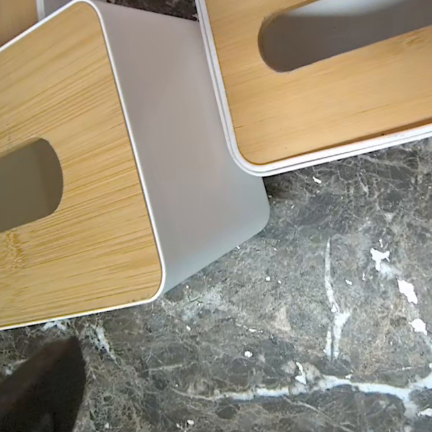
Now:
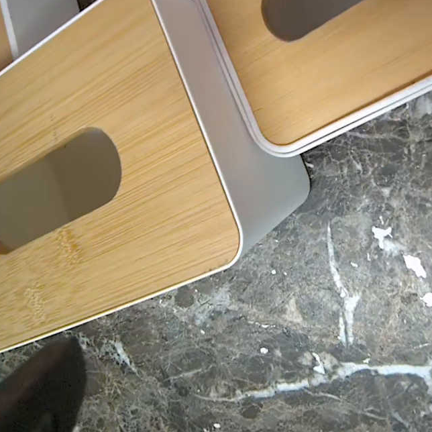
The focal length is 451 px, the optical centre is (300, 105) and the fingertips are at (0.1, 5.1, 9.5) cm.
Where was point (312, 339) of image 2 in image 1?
[297, 349]
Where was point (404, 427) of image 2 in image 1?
out of view
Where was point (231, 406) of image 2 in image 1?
[208, 404]
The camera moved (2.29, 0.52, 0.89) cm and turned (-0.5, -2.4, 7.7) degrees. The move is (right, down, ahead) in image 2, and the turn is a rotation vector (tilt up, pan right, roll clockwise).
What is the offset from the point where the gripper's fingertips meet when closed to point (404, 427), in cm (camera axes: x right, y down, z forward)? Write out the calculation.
Match in image 1: out of view, so can't triangulate
Depth by eye: about 27.2 cm
Right of the camera: about 6.2 cm
Down from the camera: about 18.1 cm
From the fingertips = (right, down, depth) - fingertips = (6.2, 18.1, 27.2) - (0.1, 5.1, 9.5) = (6.1, 13.0, 17.7) cm
Between the fingers? no
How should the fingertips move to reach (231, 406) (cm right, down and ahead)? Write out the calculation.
Match in image 1: (208, 404)
Lens distortion: small, but non-square pixels can throw off triangulation
Depth by eye: about 31.6 cm
Right of the camera: about -4.8 cm
Down from the camera: about 19.6 cm
From the fingertips = (right, down, depth) - fingertips = (-4.8, 19.6, 31.6) - (0.1, 5.1, 9.5) = (-4.9, 14.5, 22.1) cm
Between the fingers? no
